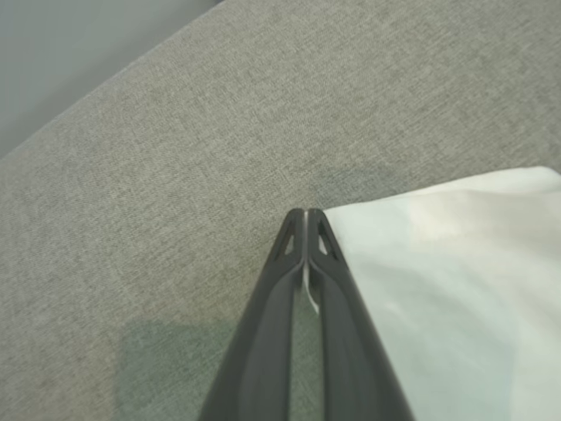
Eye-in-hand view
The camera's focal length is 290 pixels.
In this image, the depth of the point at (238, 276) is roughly 4.4 in.
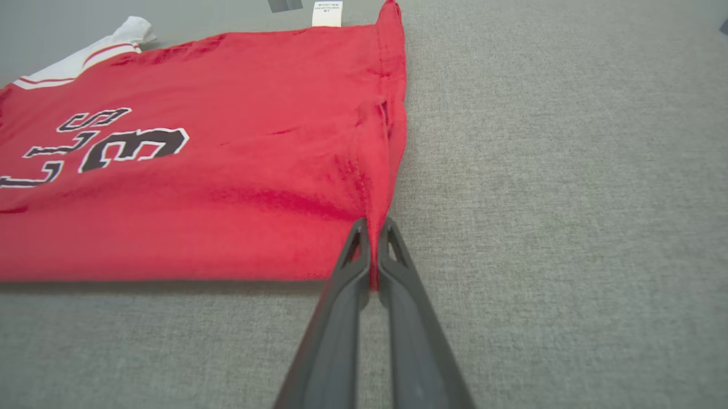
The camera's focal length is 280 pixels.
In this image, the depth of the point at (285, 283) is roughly 5.1 in.
